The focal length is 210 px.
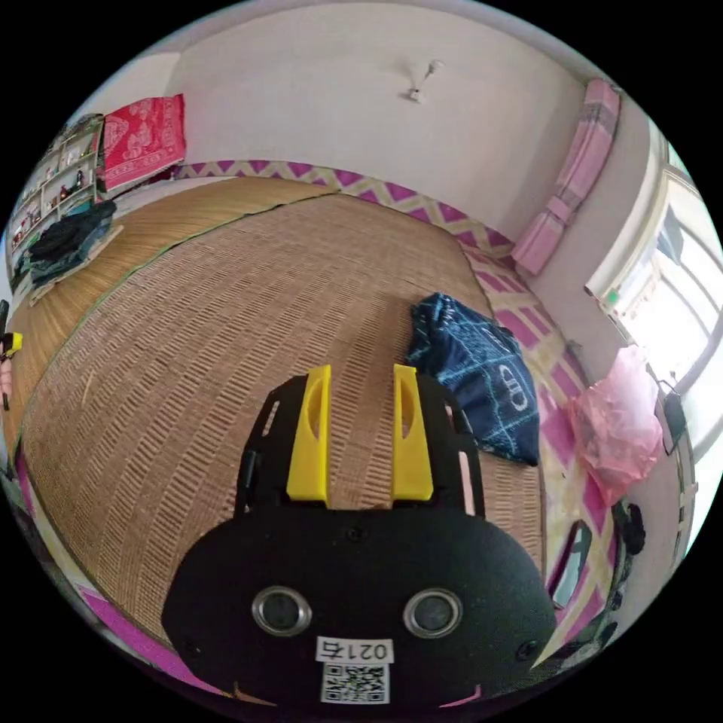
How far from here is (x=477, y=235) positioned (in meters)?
1.680

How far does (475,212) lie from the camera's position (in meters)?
1.541

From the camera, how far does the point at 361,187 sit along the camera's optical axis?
1.562m

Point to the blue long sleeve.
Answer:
(477, 374)

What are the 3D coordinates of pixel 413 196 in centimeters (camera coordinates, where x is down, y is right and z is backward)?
(-156.2, 44.6, -155.4)

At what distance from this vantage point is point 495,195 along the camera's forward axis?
4.492 ft

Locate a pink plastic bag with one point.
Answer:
[621,429]

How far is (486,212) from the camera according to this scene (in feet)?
4.970

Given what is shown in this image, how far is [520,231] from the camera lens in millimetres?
1543

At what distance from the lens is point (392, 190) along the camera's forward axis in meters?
1.552

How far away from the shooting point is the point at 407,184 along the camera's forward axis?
4.889 feet

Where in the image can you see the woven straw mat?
[248, 316]
